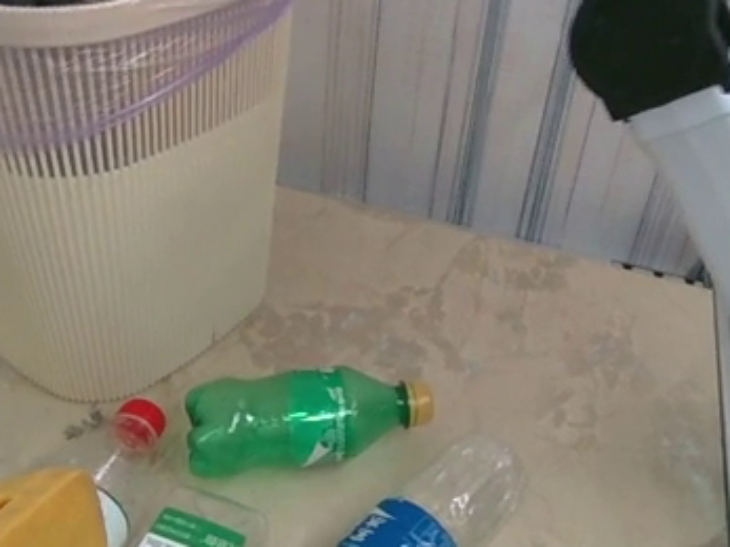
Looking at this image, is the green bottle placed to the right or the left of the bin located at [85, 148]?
right
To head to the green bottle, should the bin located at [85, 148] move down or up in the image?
down
